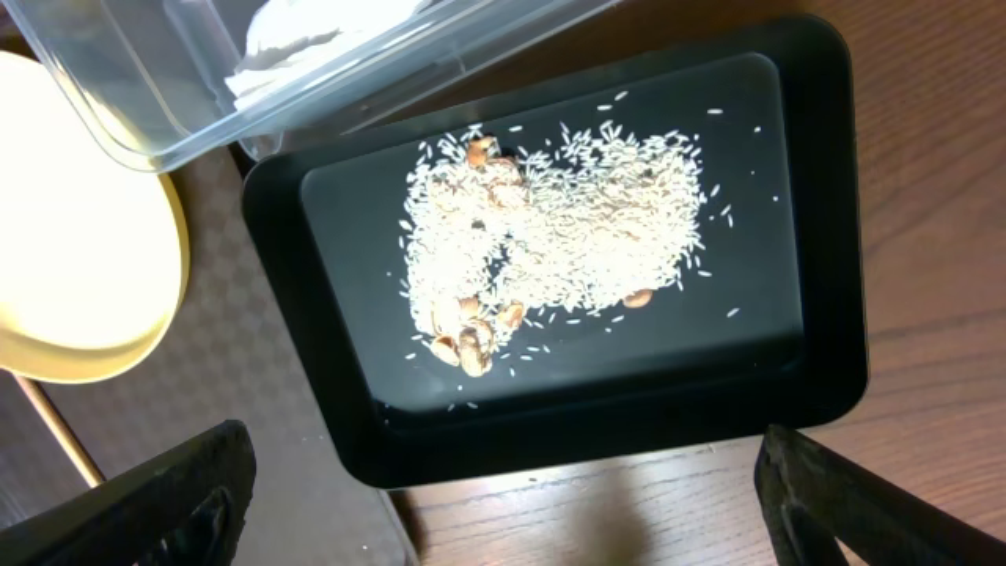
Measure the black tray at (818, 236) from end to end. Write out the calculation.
Real size ~ 27.5 cm
Edge pixels: (299, 356), (856, 206)
Size in pixels = sqrt((856 - 299)**2 + (356 - 206)**2) = 577 px
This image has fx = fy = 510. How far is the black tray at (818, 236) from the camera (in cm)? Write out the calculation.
Depth = focal length * real size / size in pixels = 510 * 27.5 / 577 = 24.3 cm
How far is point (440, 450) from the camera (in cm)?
30.3
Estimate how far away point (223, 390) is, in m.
0.321
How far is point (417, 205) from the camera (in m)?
0.271
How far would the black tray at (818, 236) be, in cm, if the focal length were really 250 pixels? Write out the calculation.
Depth = focal length * real size / size in pixels = 250 * 27.5 / 577 = 11.9 cm
